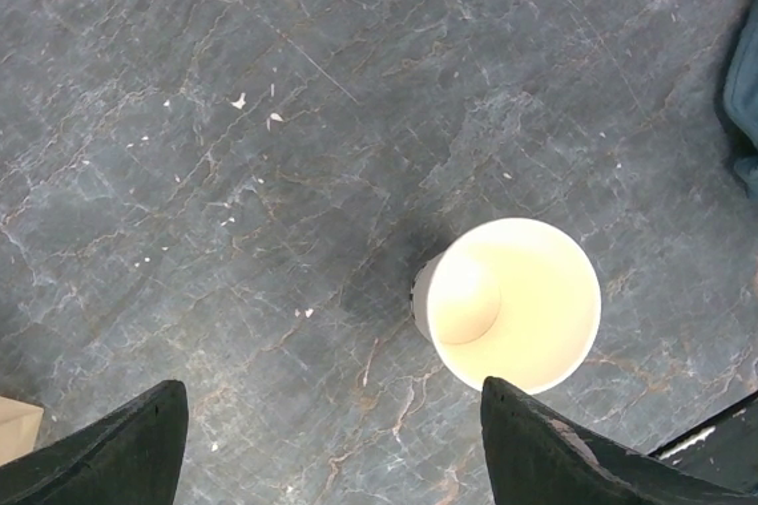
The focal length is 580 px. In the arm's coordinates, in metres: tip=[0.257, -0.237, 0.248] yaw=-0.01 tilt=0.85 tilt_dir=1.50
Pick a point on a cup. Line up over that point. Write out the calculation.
Cup: at (507, 290)
Going straight down, the gripper lands at: (311, 334)
Offset right in the image ≈ 0.128 m
Offset up in the image ≈ 0.028 m
Image right, in the arm's axes = (cos(yaw), sin(yaw)) = (cos(-0.01), sin(-0.01)) = (1.000, -0.010)
Image up, in the arm's axes = (-sin(yaw), cos(yaw)) = (0.010, 1.000)
Move = offset right × image right + offset up × image up = 0.128 × (1.000, -0.010) + 0.028 × (0.010, 1.000) = (0.128, 0.027) m
Goal = tip + move = (0.257, -0.237) + (0.128, 0.027) = (0.385, -0.210) m
Distance to move = √(0.128² + 0.027²) = 0.131 m
Lined up already (within 0.02 m)? 0.131 ≥ 0.02, so no
